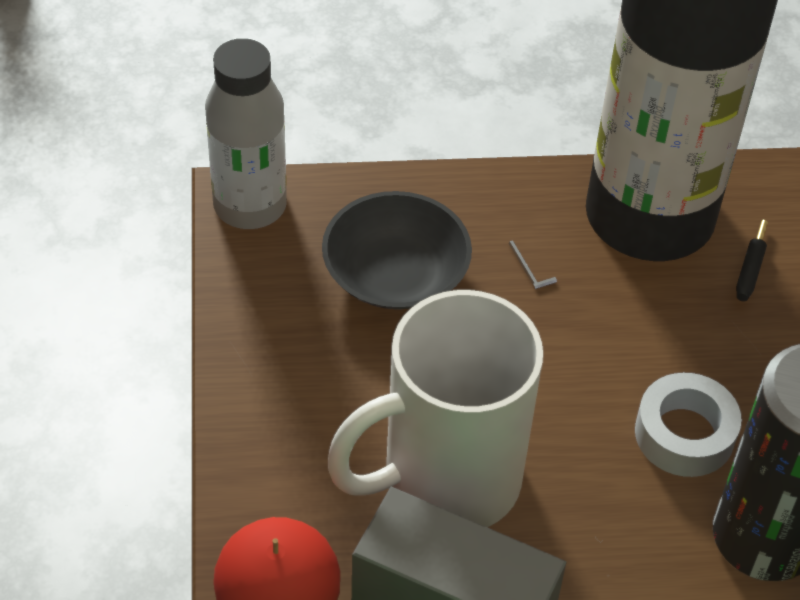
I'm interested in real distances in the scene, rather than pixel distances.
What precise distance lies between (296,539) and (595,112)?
1.382 m

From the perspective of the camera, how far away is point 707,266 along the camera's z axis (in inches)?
37.93

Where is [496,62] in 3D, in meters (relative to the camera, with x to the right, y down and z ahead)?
(0.121, -0.298, 2.142)

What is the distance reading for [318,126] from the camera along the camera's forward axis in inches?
81.27

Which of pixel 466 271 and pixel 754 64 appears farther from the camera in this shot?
pixel 466 271

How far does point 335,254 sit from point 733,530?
267 mm

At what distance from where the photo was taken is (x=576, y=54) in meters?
2.155

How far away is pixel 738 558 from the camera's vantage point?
2.732ft

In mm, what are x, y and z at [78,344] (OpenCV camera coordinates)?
(-350, 48, 1854)

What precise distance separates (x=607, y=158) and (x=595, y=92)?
3.960ft

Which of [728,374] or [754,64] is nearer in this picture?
[754,64]

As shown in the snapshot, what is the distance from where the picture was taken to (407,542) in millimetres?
776

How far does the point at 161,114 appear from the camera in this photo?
2068 millimetres

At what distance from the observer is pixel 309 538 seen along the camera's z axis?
0.790 meters

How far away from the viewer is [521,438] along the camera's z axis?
0.809 m

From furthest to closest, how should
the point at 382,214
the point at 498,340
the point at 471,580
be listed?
the point at 382,214, the point at 498,340, the point at 471,580

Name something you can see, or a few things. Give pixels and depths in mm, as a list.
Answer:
- hex key (528, 270): 954 mm
- bowl (396, 249): 958 mm

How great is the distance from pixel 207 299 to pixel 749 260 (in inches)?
11.92
